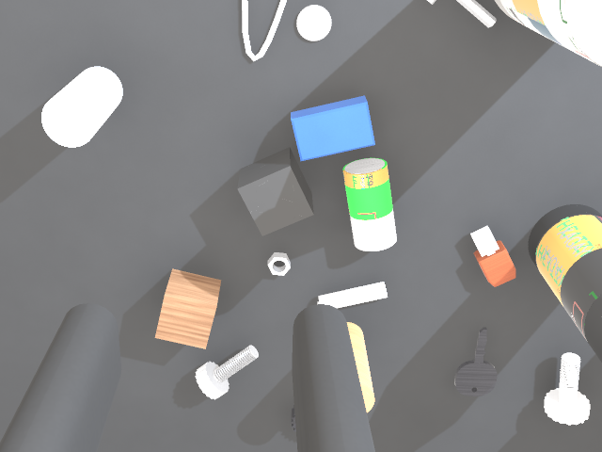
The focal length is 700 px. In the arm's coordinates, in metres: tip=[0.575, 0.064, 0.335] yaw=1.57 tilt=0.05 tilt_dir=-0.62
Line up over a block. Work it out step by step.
Block: at (332, 128)
Where the gripper would land: (258, 50)
Error right in the image ≈ 0.043 m
Error up in the image ≈ -0.040 m
Image right, in the arm's axes = (cos(yaw), sin(yaw)) = (cos(1.57), sin(1.57)) = (0.001, 1.000)
Image up, in the arm's axes = (-sin(yaw), cos(yaw)) = (-1.000, 0.001)
Move = error right × image right + error up × image up = 0.043 × (0.001, 1.000) + (-0.040) × (-1.000, 0.001) = (0.040, 0.043) m
New position = tip + move = (0.575, 0.064) + (0.040, 0.043) = (0.615, 0.107) m
Distance to move = √(0.040² + 0.043²) = 0.059 m
Lined up before the move (within 0.02 m)? 0.059 ≥ 0.02, so no
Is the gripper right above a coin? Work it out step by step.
Coin: at (313, 23)
Where the gripper would land: (258, 50)
Error right in the image ≈ 0.031 m
Error up in the image ≈ 0.016 m
Image right, in the arm's axes = (cos(yaw), sin(yaw)) = (cos(1.57), sin(1.57)) = (0.001, 1.000)
Image up, in the arm's axes = (-sin(yaw), cos(yaw)) = (-1.000, 0.001)
Move = error right × image right + error up × image up = 0.031 × (0.001, 1.000) + 0.016 × (-1.000, 0.001) = (-0.016, 0.031) m
New position = tip + move = (0.575, 0.064) + (-0.016, 0.031) = (0.559, 0.095) m
Distance to move = √((-0.016)² + 0.031²) = 0.035 m
Lined up (within 0.02 m)? 0.035 ≥ 0.02, so no
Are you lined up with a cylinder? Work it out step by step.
Cylinder: at (82, 106)
Where the gripper would land: (258, 50)
Error right in the image ≈ -0.084 m
Error up in the image ≈ -0.016 m
Image right, in the arm's axes = (cos(yaw), sin(yaw)) = (cos(1.57), sin(1.57)) = (0.001, 1.000)
Image up, in the arm's axes = (-sin(yaw), cos(yaw)) = (-1.000, 0.001)
Move = error right × image right + error up × image up = -0.084 × (0.001, 1.000) + (-0.016) × (-1.000, 0.001) = (0.016, -0.084) m
New position = tip + move = (0.575, 0.064) + (0.016, -0.084) = (0.591, -0.020) m
Distance to move = √(0.016² + (-0.084)²) = 0.086 m
Lined up (within 0.02 m)? 0.086 ≥ 0.02, so no
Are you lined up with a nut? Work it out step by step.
Nut: at (277, 269)
Where the gripper would land: (258, 50)
Error right in the image ≈ 0.013 m
Error up in the image ≈ -0.137 m
Image right, in the arm's axes = (cos(yaw), sin(yaw)) = (cos(1.57), sin(1.57)) = (0.001, 1.000)
Image up, in the arm's axes = (-sin(yaw), cos(yaw)) = (-1.000, 0.001)
Move = error right × image right + error up × image up = 0.013 × (0.001, 1.000) + (-0.137) × (-1.000, 0.001) = (0.137, 0.013) m
New position = tip + move = (0.575, 0.064) + (0.137, 0.013) = (0.712, 0.077) m
Distance to move = √(0.137² + 0.013²) = 0.138 m
Lined up (within 0.02 m)? 0.138 ≥ 0.02, so no
